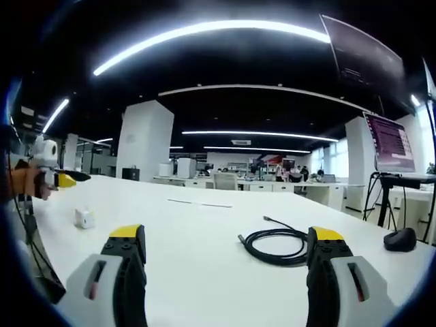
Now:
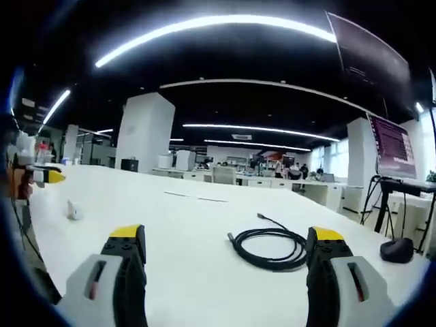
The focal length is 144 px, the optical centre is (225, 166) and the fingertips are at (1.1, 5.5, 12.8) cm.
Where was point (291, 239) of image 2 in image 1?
[299, 238]
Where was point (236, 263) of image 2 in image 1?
[245, 261]
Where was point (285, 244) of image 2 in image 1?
[294, 243]
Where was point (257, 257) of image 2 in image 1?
[268, 255]
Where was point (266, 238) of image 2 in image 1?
[276, 237]
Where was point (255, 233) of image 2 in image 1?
[265, 234]
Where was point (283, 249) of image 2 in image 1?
[292, 247]
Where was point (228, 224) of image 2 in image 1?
[236, 227]
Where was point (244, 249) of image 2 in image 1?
[256, 249]
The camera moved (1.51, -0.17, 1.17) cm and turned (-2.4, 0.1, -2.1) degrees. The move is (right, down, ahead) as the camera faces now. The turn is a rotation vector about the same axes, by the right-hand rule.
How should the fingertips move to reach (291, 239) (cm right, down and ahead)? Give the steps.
Same point in image 1: (299, 238)
Lens distortion: too large to triangulate
Estimated depth ≈ 25.1 cm
Right of the camera ≈ 13.9 cm
Down from the camera ≈ 15.3 cm
From the fingertips = (right, down, depth) − fingertips = (13.9, 15.3, 25.1) − (1.1, 5.5, 12.8) = (12.8, 9.8, 12.3) cm
If I closed now, would that point be between the fingertips? no
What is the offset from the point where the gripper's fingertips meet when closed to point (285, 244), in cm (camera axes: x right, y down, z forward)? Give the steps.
Same point in image 1: (294, 243)
Lens distortion: too large to triangulate
Estimated depth ≈ 23.0 cm
Right of the camera ≈ 11.6 cm
Down from the camera ≈ 15.1 cm
From the fingertips = (right, down, depth) − fingertips = (11.6, 15.1, 23.0) − (1.1, 5.5, 12.8) = (10.5, 9.6, 10.2) cm
If I closed now, would that point be between the fingertips? no
